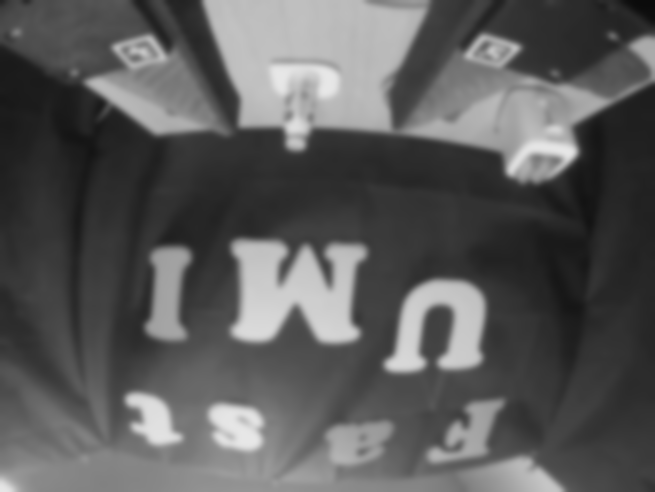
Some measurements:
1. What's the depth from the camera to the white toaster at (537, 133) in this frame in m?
roughly 0.471 m
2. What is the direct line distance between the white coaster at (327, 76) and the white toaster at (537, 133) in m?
roughly 0.439 m
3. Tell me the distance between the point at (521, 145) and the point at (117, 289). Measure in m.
roughly 1.076 m
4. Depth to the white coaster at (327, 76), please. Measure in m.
roughly 0.558 m
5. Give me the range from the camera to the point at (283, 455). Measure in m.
roughly 0.775 m
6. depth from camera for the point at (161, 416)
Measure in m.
roughly 0.755 m
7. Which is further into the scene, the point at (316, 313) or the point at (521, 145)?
the point at (316, 313)
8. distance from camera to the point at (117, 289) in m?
roughly 0.741 m
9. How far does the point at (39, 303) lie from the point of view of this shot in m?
roughly 0.594 m
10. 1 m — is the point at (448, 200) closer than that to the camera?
yes
